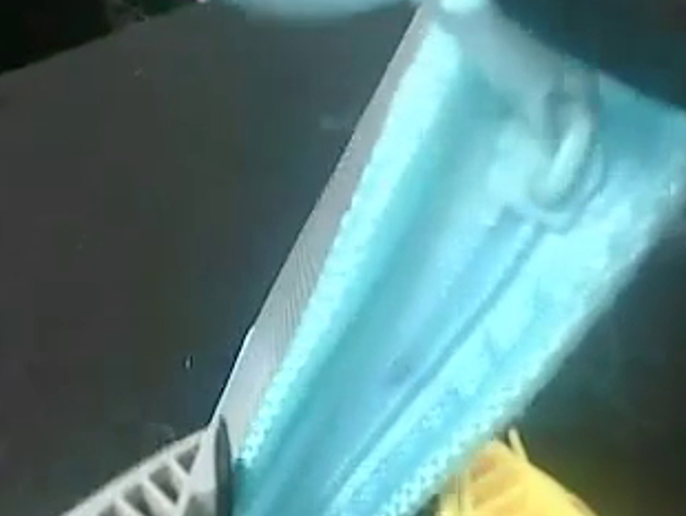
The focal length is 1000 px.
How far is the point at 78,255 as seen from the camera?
0.399 m

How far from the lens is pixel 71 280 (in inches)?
15.24

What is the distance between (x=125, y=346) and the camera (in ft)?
1.162

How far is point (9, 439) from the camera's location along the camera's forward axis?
32.8cm

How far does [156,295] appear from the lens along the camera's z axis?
1.221ft

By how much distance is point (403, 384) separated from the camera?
13.1 cm

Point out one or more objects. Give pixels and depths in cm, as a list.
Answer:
- pouch (421, 339): 12.9 cm
